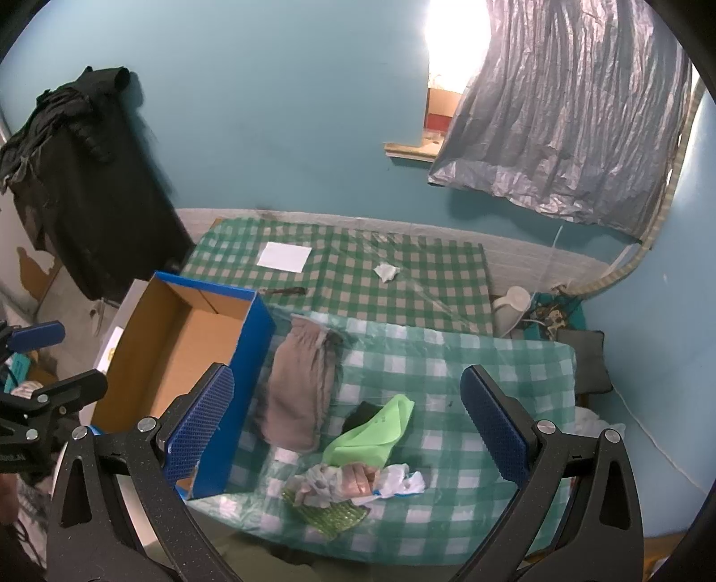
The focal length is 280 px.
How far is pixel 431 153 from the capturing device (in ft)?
2.35

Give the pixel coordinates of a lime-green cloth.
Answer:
[376,432]

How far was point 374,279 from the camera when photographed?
933mm

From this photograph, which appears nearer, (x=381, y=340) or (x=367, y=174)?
(x=381, y=340)

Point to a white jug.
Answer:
[510, 305]

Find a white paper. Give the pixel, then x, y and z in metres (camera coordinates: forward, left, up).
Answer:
(284, 256), at (1.014, 0.231, 0.123)

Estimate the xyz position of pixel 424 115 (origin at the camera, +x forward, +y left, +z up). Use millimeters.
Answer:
(641, -217, 487)

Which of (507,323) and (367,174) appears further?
(507,323)

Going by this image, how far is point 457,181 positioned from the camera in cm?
68.8

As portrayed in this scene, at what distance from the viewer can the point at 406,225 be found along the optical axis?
3.282 ft

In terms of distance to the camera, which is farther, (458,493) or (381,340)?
(381,340)

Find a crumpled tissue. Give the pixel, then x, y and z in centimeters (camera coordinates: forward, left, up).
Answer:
[386,271], at (93.7, -13.6, 6.2)

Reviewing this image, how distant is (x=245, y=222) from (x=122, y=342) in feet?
2.81

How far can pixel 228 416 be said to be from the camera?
32.0cm

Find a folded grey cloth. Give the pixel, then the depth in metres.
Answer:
(298,390), 0.373 metres

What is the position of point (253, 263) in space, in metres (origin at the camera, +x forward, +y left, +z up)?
(1.016, 0.354, 0.099)

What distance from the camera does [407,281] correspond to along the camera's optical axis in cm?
92.7

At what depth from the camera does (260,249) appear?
1.05 m

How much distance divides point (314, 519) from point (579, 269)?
1362 mm

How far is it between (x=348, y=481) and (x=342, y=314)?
2.009 feet

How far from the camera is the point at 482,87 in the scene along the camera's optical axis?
481 mm

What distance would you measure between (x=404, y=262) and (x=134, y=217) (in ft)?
3.76
